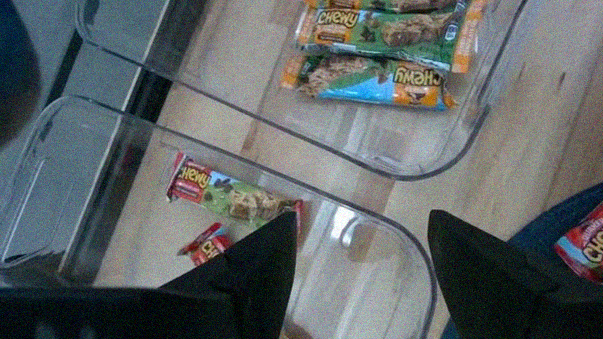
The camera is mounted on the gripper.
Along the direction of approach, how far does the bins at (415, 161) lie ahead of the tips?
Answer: 0.142m
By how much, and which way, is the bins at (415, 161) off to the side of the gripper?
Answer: right: 0.050m
